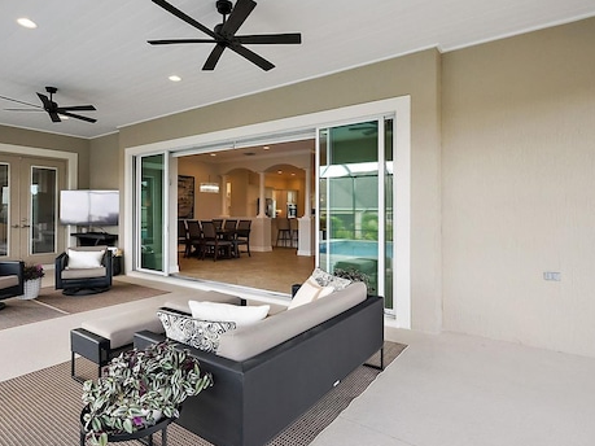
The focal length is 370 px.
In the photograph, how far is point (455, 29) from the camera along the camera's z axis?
3.64m

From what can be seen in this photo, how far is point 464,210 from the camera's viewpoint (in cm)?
410

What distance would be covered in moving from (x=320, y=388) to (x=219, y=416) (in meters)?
0.69

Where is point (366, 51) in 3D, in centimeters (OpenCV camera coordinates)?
(75, -191, 407)

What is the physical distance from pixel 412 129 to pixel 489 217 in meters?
1.23

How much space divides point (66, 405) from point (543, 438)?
2956mm

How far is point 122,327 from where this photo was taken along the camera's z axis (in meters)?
2.65

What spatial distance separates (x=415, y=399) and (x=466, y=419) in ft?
1.09

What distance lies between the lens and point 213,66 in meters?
3.31

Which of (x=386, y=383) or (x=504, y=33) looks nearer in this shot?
(x=386, y=383)

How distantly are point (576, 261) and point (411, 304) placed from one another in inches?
60.9

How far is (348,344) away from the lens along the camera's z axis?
8.07 ft

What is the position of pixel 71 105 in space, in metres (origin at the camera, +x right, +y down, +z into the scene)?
(-3.88, -2.02, 6.01)

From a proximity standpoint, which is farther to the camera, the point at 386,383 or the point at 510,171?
the point at 510,171

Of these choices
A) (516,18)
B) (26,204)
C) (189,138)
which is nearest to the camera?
(516,18)

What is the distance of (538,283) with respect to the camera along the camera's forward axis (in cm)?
375

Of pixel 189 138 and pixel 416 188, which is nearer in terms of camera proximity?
pixel 416 188

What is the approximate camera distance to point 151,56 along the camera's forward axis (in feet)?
13.5

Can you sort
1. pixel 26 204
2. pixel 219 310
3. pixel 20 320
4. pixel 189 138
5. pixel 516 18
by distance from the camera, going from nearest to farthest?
pixel 219 310 < pixel 516 18 < pixel 20 320 < pixel 189 138 < pixel 26 204

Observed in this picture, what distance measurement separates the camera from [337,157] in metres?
4.74

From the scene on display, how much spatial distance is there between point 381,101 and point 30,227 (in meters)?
7.83

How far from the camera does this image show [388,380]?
2937mm

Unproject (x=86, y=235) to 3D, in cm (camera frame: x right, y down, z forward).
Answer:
(-453, 26, 759)
